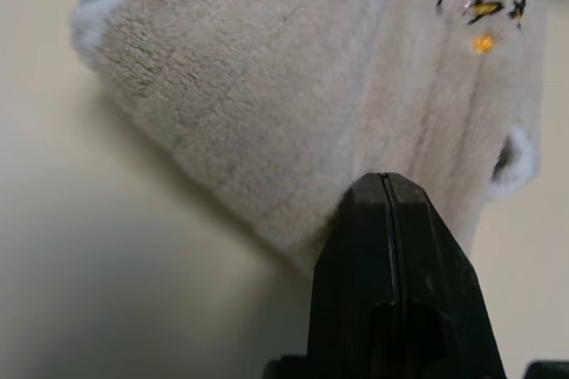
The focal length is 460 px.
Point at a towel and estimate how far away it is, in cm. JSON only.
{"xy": [261, 15], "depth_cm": 10.0}
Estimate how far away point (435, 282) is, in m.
0.08
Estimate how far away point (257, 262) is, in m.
0.11
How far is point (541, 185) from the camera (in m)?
0.15
